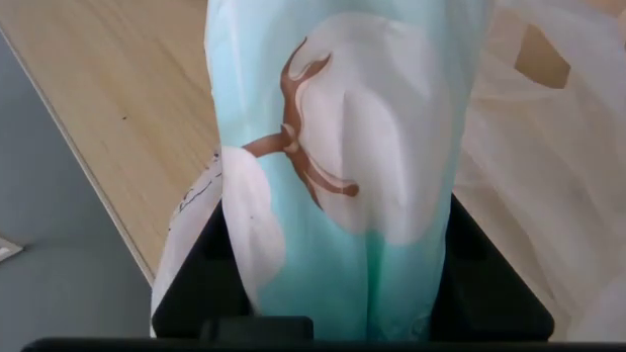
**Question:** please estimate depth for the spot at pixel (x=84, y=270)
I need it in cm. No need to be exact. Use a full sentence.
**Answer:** The camera is separated from the spot at pixel (x=84, y=270) by 114 cm.

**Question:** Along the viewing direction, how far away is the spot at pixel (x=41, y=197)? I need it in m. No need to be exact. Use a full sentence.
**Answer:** The range from the camera to the spot at pixel (x=41, y=197) is 1.32 m.

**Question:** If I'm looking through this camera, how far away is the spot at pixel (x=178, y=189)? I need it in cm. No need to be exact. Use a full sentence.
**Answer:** The distance between the lens and the spot at pixel (x=178, y=189) is 27 cm.

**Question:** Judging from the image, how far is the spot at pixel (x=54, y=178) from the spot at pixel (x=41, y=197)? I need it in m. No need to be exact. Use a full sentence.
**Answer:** The real-world distance between the spot at pixel (x=54, y=178) and the spot at pixel (x=41, y=197) is approximately 0.09 m.

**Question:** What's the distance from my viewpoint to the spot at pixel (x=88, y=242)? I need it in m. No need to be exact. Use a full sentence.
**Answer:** The distance from the camera to the spot at pixel (x=88, y=242) is 1.20 m.

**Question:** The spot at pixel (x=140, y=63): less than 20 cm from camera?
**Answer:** Nope

